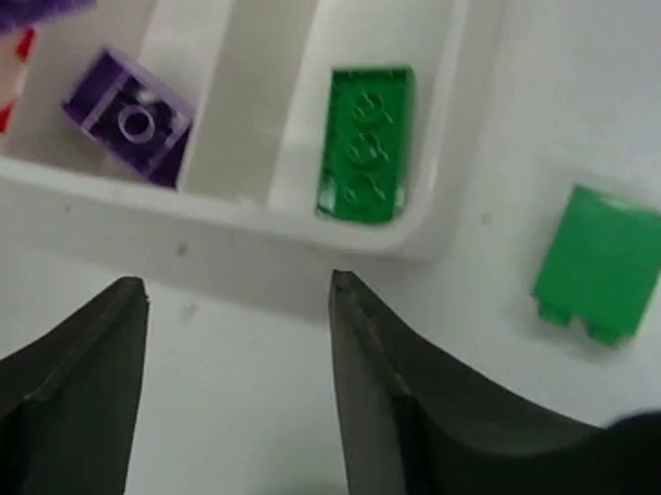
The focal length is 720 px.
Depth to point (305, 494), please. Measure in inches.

The depth is 10.9 in.

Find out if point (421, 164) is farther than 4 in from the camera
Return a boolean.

true

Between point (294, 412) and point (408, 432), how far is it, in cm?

Estimated: 21.3 cm.

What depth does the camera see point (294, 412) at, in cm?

I'd estimate 28.3 cm.

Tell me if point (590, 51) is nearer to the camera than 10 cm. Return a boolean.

false

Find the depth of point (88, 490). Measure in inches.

Approximately 4.0 in.

